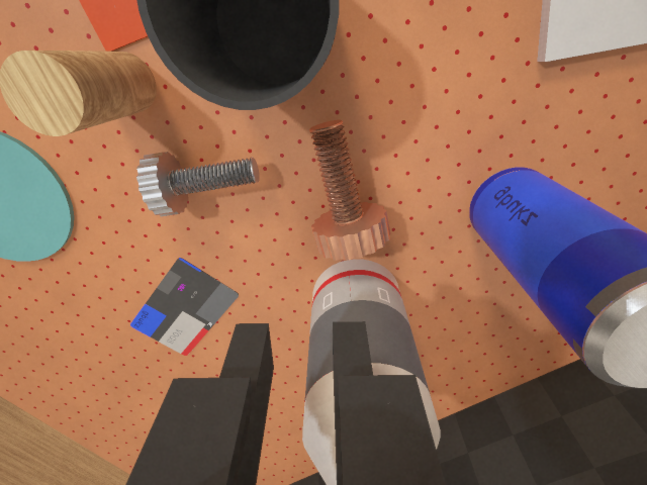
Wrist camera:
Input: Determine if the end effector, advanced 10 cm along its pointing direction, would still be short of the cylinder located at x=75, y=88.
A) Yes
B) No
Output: B
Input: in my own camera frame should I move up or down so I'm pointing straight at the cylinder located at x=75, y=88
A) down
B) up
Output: B
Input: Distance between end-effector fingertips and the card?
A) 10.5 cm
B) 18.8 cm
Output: B
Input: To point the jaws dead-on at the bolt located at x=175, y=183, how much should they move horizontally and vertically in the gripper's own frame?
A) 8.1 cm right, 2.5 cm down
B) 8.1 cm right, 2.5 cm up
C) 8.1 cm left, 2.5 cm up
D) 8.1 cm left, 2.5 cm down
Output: C
